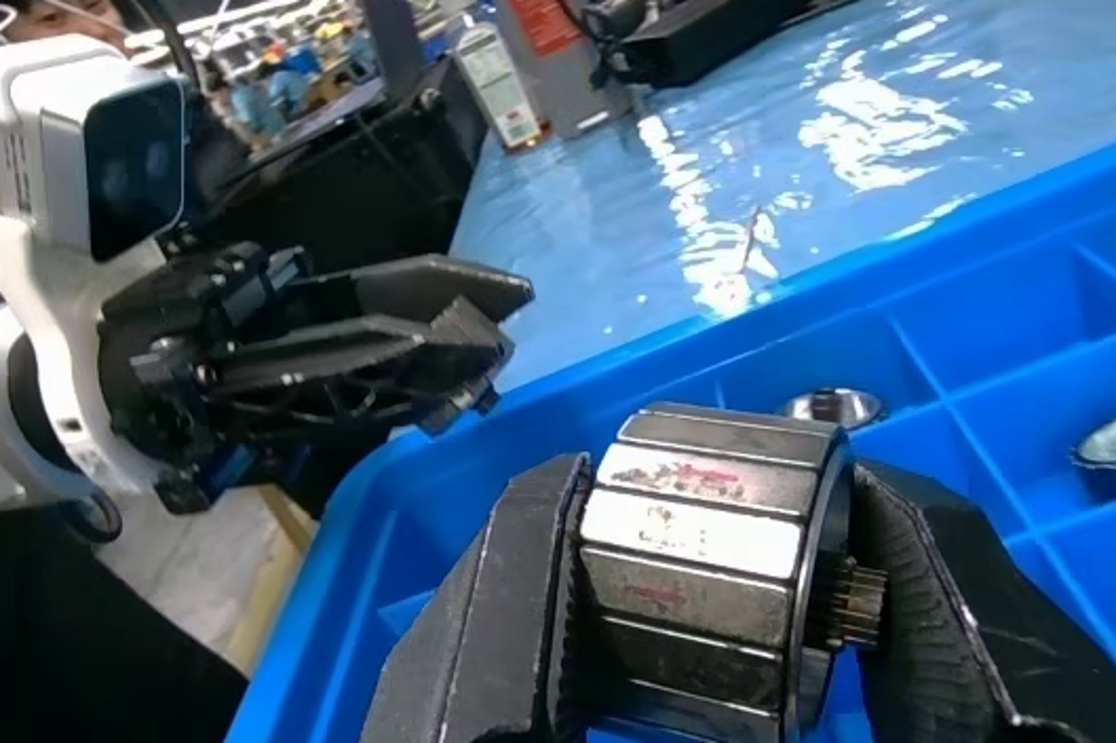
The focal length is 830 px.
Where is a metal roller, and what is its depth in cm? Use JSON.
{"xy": [726, 587], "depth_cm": 7.7}
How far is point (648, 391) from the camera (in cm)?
24.4
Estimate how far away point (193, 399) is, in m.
0.207
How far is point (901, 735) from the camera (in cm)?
7.6
